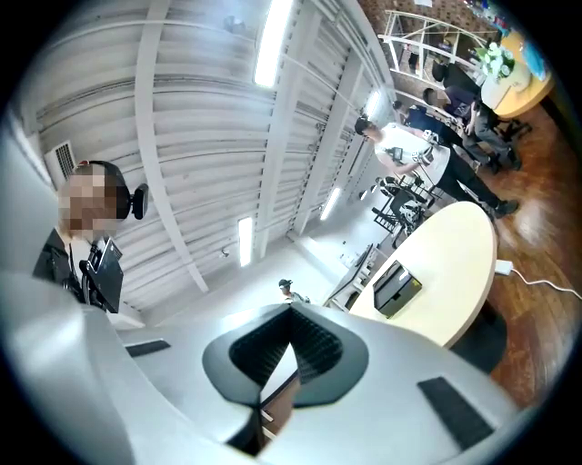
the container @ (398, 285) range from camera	0.44m
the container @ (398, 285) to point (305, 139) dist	2.88m
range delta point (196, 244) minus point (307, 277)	-1.61m
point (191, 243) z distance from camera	2.04m
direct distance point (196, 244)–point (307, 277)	2.89m
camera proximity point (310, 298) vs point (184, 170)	point (184, 170)
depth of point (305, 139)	2.45m
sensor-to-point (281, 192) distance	3.05m
